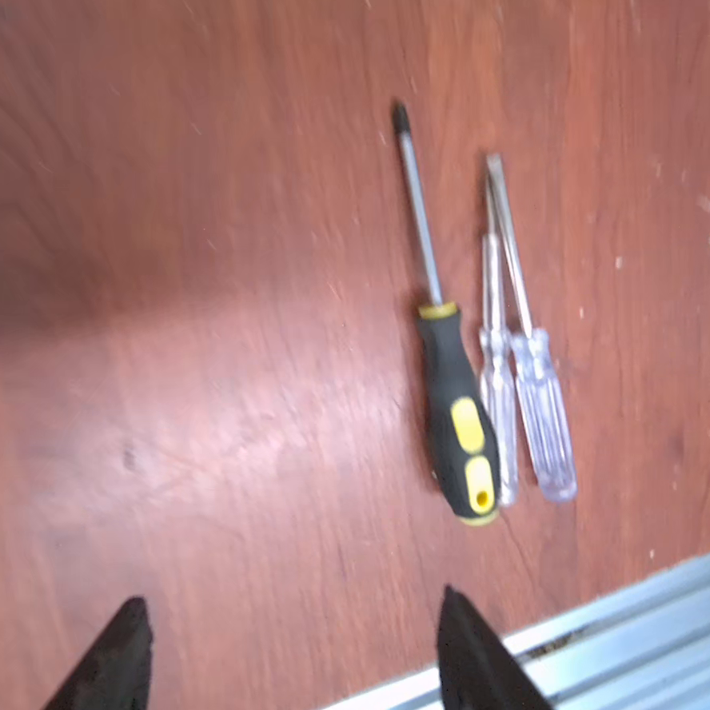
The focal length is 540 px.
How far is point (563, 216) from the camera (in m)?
0.234
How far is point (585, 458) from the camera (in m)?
0.256
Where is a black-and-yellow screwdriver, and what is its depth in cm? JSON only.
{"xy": [463, 445], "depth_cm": 21.0}
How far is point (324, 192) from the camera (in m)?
0.203
